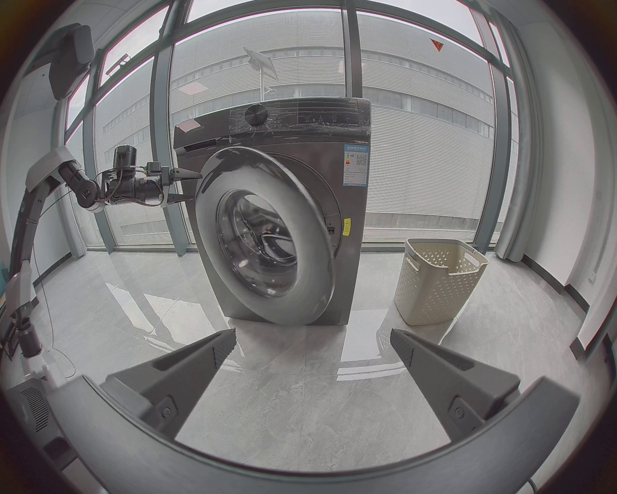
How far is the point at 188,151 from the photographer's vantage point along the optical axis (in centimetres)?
39.7

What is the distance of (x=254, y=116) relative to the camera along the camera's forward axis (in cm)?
35.0

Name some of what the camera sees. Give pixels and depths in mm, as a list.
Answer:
- cream laundry basket [436,283]: 545 mm
- washing machine [303,128]: 366 mm

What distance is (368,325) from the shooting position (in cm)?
70.9

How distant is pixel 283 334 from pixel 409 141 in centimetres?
145.8

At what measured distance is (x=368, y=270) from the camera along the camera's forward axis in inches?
43.86

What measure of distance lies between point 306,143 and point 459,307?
95.4 cm

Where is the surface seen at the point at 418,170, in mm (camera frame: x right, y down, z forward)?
(830, -579, 1078)

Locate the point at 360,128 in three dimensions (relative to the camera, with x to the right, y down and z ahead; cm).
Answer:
(12.7, -29.6, 35.6)

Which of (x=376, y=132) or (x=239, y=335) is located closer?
(x=239, y=335)

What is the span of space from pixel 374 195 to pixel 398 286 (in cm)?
71.9

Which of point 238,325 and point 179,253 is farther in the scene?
point 179,253

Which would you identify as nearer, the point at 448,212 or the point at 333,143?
the point at 333,143

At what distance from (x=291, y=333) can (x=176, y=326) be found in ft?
1.972

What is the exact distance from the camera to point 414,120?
2.950 feet

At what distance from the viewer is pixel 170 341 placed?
1.891 ft

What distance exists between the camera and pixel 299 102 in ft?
1.121

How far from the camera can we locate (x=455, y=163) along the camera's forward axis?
1018mm
